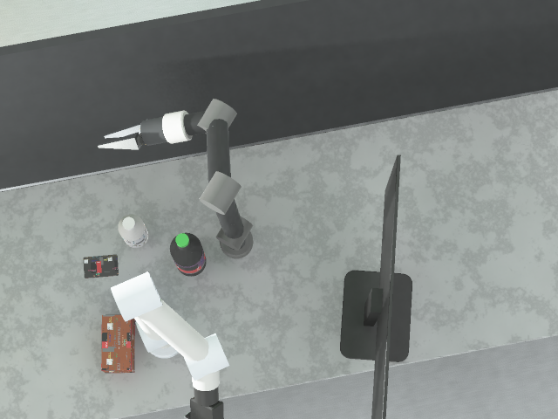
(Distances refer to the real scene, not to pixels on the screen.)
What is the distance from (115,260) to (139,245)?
73 mm

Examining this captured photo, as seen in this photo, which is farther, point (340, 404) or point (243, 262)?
point (340, 404)

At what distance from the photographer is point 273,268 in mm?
3332

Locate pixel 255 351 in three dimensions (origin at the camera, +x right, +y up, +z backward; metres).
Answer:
(-0.057, -0.350, -3.290)

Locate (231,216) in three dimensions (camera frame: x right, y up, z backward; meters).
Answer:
(-0.105, -0.014, -2.946)

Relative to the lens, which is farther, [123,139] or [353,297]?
[353,297]

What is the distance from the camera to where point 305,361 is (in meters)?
3.285

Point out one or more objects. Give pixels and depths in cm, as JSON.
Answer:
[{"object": "monitor", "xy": [379, 306], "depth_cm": 303.0}, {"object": "card", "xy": [100, 266], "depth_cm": 333.4}]

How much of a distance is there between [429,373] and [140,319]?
1.326 metres

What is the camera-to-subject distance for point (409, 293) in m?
3.308

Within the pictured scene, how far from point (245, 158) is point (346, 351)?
1.810ft

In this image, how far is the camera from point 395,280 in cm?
331.5

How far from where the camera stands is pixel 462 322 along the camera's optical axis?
10.837 ft

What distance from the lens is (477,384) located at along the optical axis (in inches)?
154.82

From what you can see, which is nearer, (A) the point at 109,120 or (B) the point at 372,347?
(B) the point at 372,347

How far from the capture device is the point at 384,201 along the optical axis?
11.044ft

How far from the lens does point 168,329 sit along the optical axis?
282.1cm

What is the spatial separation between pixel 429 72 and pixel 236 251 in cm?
81.1
